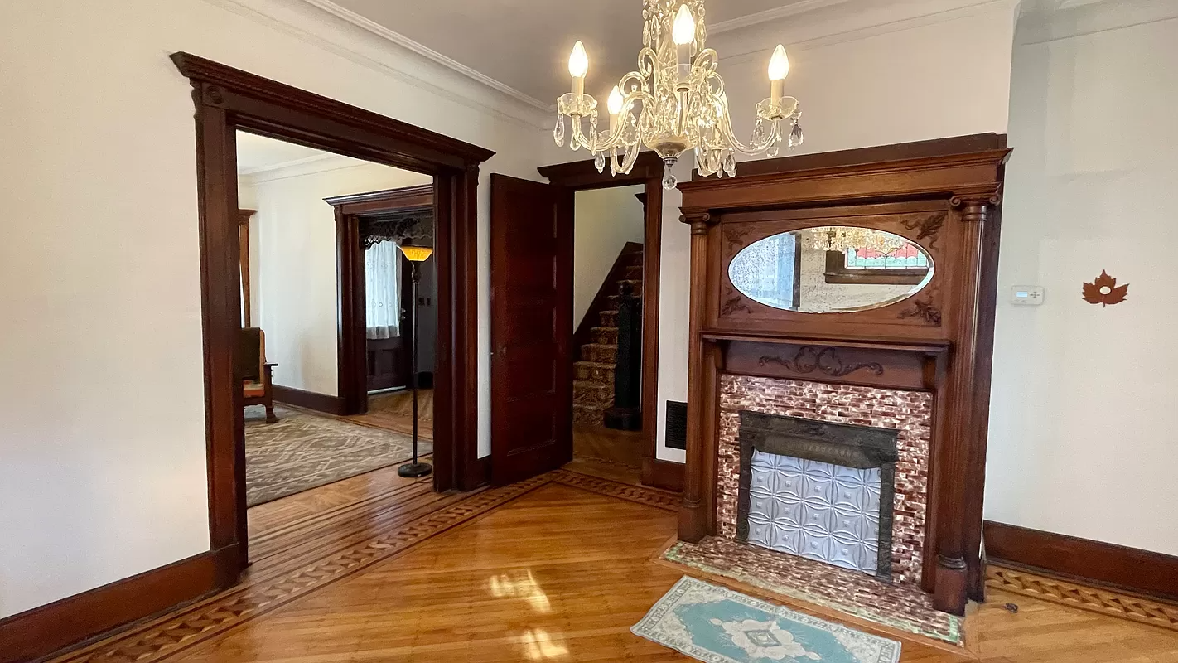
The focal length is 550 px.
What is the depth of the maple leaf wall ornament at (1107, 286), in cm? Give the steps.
Edge pixels: (1082, 288), (1128, 288)
Actual span ≈ 22.9 cm
Apparent span = 1128 − 1082 = 46 px
Depth = focal length × actual span ÷ apparent span = 550 × 22.9 ÷ 46 = 273.8 cm
